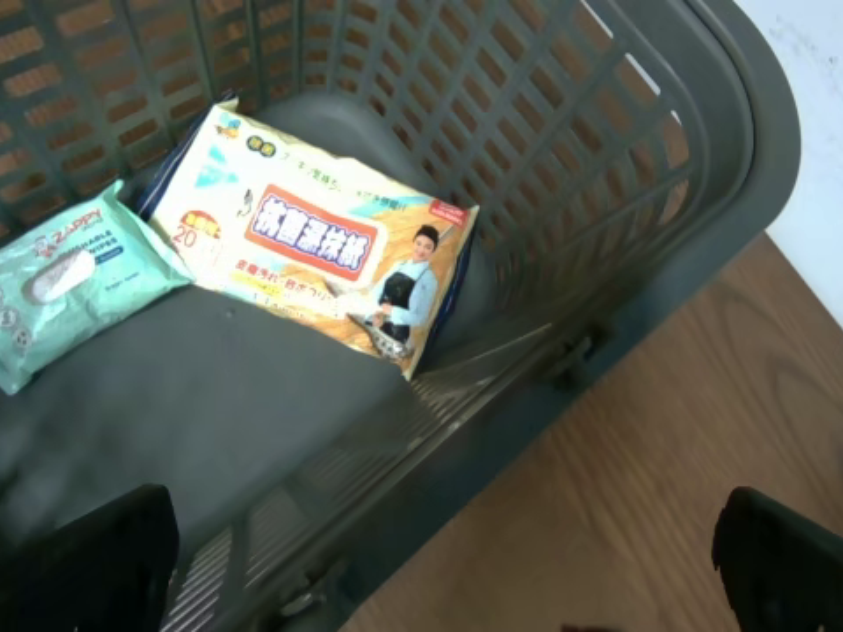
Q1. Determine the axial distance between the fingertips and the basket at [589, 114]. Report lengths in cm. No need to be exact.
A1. 25 centimeters.

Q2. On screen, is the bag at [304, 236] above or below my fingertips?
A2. Above.

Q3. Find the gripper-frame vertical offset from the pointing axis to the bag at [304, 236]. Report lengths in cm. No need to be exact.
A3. 5 centimeters down.

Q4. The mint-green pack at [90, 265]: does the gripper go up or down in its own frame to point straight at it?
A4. Down.

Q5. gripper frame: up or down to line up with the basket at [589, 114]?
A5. Up.

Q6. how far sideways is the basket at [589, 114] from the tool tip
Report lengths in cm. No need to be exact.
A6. 8 centimeters right.

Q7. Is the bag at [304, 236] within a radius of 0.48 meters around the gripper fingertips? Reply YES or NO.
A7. YES.

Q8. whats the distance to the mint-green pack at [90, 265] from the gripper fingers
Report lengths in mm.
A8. 337 millimeters.

